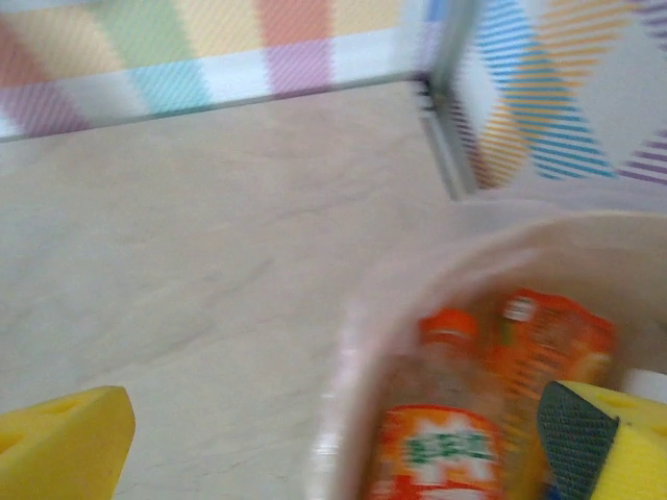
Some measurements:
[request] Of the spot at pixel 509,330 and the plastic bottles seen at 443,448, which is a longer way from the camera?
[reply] spot at pixel 509,330
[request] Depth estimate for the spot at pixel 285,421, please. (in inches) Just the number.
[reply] 16.7
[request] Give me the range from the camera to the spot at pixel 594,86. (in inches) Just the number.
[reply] 13.9
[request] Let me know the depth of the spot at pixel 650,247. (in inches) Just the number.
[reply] 7.3
